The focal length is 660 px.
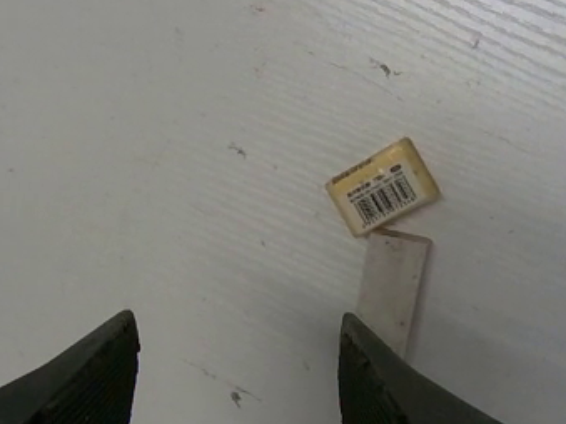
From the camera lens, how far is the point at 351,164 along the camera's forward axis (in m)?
0.239

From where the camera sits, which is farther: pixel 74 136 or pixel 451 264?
pixel 74 136

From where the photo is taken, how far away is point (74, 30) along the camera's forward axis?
0.267 m

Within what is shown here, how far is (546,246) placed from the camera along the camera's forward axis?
8.74 inches

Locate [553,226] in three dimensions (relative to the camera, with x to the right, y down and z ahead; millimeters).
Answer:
(90, 5, 220)

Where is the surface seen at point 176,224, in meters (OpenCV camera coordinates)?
(-0.044, 0.005, 0.265)

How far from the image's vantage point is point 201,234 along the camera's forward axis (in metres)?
0.262

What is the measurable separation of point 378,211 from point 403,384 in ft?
0.424

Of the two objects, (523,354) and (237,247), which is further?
(237,247)

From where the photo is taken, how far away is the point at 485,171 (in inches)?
8.86

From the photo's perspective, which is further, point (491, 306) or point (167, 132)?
point (167, 132)

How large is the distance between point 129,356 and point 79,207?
15.5 cm

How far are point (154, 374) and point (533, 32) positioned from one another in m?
0.198

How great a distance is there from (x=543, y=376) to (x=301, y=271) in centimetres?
9.4

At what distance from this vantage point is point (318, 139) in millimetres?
242

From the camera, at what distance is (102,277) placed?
28.0 cm

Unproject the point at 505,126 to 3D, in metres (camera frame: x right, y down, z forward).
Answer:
(0.073, -0.028, 0.221)

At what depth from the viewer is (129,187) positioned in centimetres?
26.9

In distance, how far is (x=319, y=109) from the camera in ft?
0.787

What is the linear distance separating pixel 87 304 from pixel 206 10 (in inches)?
5.30

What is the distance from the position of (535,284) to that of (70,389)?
6.89 inches
